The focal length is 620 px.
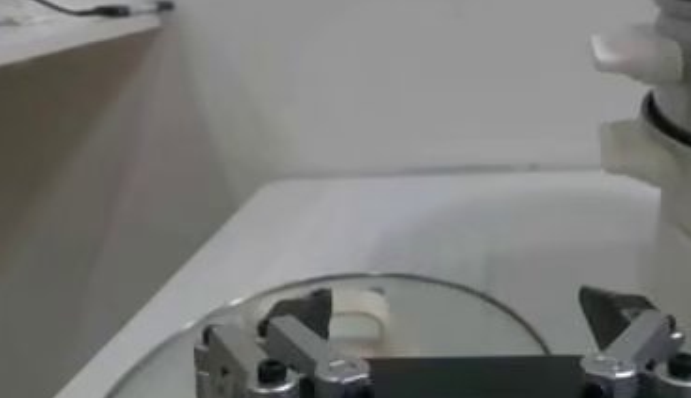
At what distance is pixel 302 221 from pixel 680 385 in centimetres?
51.9

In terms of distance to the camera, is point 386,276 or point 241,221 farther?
point 241,221

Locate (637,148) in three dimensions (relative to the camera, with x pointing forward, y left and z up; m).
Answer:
(0.347, -0.173, 0.030)

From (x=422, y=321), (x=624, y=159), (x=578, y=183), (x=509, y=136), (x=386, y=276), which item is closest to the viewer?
(x=624, y=159)

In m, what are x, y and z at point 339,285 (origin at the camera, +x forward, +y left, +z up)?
(0.516, 0.003, -0.070)

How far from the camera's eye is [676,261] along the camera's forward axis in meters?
0.348

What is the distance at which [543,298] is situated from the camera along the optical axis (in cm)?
45.9

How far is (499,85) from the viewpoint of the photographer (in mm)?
675

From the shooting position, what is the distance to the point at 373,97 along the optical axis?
718 millimetres

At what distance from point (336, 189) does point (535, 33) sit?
285mm

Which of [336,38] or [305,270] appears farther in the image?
[336,38]

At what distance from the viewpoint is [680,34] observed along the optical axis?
30.2cm

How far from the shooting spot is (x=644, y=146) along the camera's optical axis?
342 millimetres

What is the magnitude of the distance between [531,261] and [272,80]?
0.386 metres

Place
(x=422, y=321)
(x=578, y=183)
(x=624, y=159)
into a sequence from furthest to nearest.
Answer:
(x=578, y=183) → (x=422, y=321) → (x=624, y=159)

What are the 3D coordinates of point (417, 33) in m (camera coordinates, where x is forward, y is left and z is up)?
(0.677, -0.080, 0.185)

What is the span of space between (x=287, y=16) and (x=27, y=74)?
1.147 ft

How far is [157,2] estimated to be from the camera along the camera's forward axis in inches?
28.93

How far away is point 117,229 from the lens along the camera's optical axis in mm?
871

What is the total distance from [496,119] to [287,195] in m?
0.254

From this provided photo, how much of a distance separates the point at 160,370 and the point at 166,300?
102 mm

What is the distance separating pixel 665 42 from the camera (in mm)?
313
